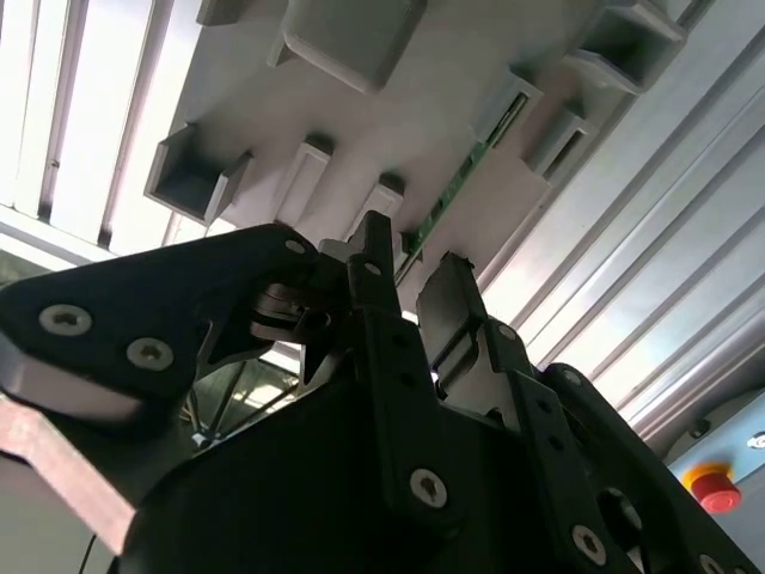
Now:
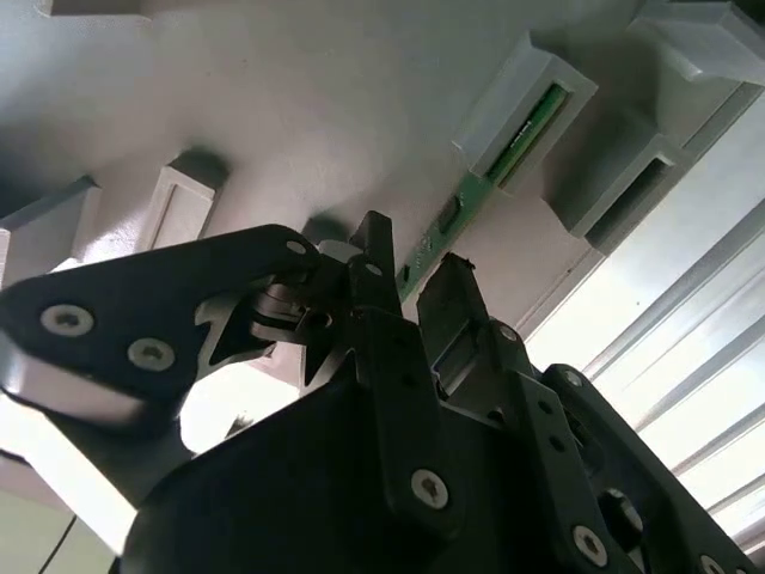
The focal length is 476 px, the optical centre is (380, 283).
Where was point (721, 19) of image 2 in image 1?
[596, 62]
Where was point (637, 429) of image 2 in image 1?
[592, 319]
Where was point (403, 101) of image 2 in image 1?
[438, 102]
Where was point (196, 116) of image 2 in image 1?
[318, 113]
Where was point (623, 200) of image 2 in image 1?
[562, 155]
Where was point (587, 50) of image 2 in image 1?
[541, 72]
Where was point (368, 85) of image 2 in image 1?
[418, 94]
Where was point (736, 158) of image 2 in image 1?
[633, 131]
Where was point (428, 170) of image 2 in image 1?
[452, 142]
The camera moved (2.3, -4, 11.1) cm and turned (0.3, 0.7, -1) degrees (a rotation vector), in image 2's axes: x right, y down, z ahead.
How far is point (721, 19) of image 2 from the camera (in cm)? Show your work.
In image 1: (596, 62)
Lens distortion: small
Corrected for the turn = (596, 62) rotated by (-0.3, -0.7, 1) degrees = (592, 70)
Shift in x = 592 - 721 = -129 px
Pixels from centre = 592 - 380 = 212 px
Depth = (focal length * move right - pixels from centre * move ahead) / shift = (476 * 2.3 - 212 * 11.1) / (-129) = (1094.8 - 2353.2) / (-129) = -1258.4 / (-129) = 9.8 cm
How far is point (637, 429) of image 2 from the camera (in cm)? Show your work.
In image 1: (592, 319)
Lens distortion: small
Corrected for the turn = (592, 319) rotated by (-0.3, -0.7, 1) degrees = (584, 325)
Shift in y = 325 - 429 = -104 px
Pixels from centre = 325 - 283 = 42 px
Depth = (focal length * move down - pixels from centre * move ahead) / shift = (476 * (-4) - 42 * 11.1) / (-104) = (-1904 - 466.2) / (-104) = -2370.2 / (-104) = 22.8 cm
